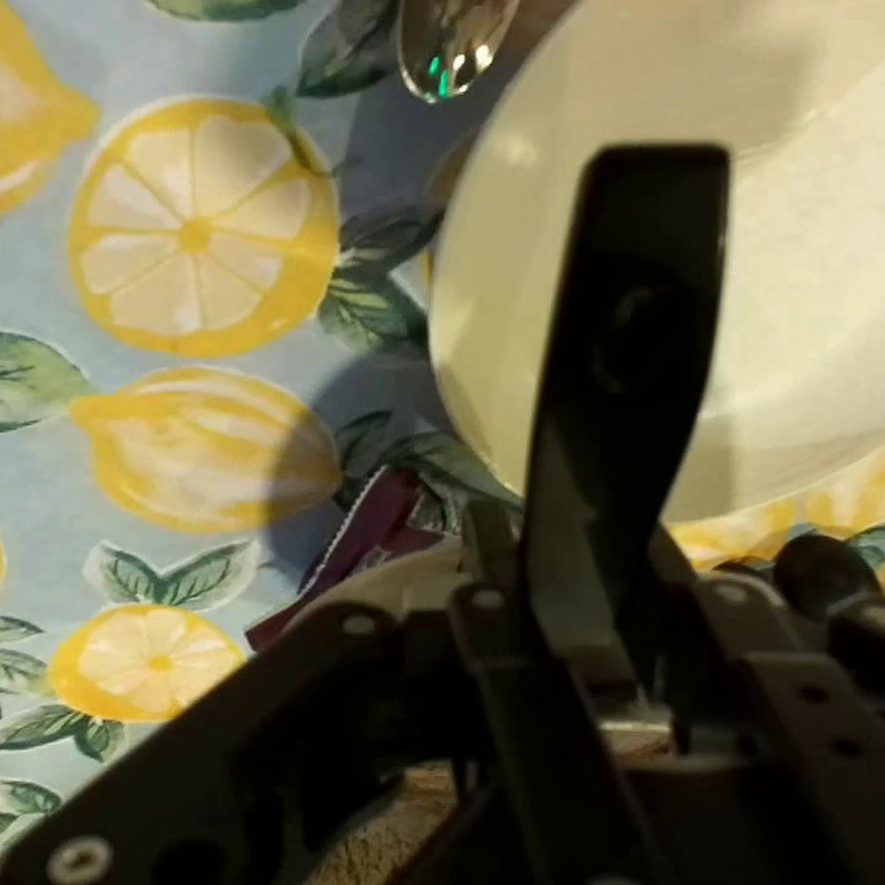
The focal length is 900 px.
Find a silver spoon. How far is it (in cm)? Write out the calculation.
Pixel: (440, 53)
Opposite edges: (397, 51), (497, 51)
Apparent size = 497 - 397 = 100 px
Physical size ≈ 2.4 cm
Distance from the camera = focal length × physical size / apparent size = 900 × 2.4 / 100 = 21.6 cm
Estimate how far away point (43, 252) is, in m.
0.241
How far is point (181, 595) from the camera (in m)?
0.342
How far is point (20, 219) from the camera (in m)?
0.234
